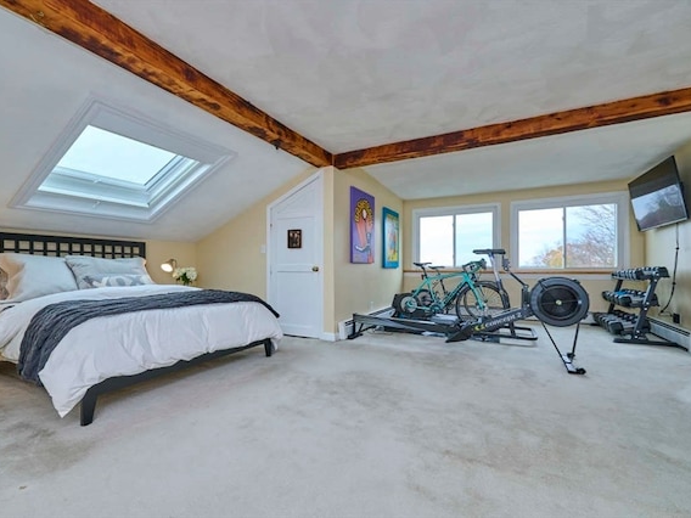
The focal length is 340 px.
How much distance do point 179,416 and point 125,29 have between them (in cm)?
245

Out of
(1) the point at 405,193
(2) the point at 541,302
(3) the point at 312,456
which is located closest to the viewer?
(3) the point at 312,456

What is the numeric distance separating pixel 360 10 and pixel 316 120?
1.57 metres

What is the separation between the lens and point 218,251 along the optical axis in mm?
5454

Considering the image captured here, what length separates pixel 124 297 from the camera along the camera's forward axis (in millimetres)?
3030

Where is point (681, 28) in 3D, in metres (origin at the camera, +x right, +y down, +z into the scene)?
(2.10, -1.44, 2.12)

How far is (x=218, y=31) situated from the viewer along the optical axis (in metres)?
2.13

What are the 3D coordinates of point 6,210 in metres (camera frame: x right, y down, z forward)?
(-3.43, -0.49, 3.43)

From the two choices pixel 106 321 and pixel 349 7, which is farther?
pixel 106 321

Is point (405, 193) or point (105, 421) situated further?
point (405, 193)

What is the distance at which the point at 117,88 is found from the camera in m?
2.62

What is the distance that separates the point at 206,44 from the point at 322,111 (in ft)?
4.03

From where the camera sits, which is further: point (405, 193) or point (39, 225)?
point (405, 193)

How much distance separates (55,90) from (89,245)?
2413 millimetres

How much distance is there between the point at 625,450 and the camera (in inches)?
70.8

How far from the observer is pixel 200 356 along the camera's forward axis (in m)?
2.88

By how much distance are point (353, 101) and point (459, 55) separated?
1.00 metres

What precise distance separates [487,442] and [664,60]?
2.95 metres

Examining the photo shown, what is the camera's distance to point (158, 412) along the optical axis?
2260 mm

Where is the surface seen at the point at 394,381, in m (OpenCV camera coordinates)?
(0.42, 1.04, 2.88)

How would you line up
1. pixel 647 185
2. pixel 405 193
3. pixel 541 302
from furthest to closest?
pixel 405 193 → pixel 647 185 → pixel 541 302

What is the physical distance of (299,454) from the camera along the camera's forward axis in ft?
5.80

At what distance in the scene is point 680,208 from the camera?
3848 millimetres
